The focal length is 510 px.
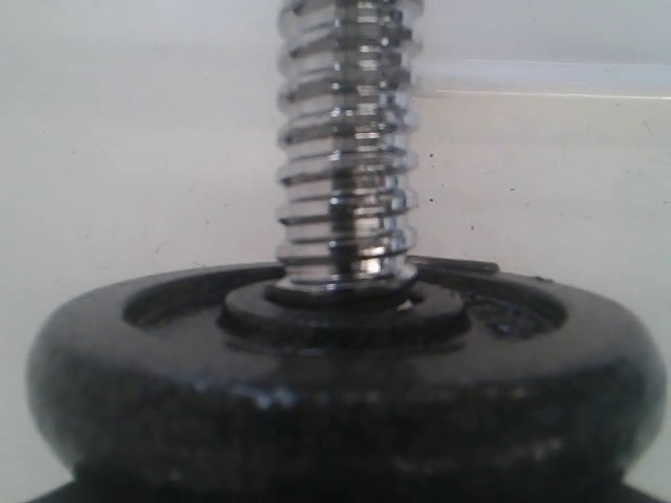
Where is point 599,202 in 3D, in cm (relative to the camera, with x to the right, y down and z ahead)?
(9.2, -0.9, 18.0)

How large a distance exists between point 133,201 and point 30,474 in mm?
99

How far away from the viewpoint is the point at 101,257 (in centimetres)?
19.1

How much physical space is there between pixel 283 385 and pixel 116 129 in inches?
6.04

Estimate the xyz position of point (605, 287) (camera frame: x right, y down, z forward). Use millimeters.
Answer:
(91, 20, 175)

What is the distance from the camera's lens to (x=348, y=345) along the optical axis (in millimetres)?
105

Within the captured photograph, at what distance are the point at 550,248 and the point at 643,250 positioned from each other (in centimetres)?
3.0

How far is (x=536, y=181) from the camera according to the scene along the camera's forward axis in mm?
183

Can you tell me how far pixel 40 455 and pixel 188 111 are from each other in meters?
0.132

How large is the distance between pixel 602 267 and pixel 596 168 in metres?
0.035

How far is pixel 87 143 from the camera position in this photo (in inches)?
7.82

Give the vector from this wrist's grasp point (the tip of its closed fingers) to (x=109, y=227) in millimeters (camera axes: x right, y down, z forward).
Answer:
(-85, -32, 73)

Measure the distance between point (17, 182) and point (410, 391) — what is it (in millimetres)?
182

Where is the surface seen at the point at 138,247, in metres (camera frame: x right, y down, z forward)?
(-0.072, 0.007, 0.190)

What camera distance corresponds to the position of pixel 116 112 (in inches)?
7.86

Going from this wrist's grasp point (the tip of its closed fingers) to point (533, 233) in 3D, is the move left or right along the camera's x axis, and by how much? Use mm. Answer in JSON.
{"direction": "right", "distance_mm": 68}

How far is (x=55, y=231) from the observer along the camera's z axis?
0.636 feet

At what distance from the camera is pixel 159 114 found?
0.198 m

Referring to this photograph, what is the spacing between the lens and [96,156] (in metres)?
0.198

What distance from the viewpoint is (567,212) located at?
0.592 feet
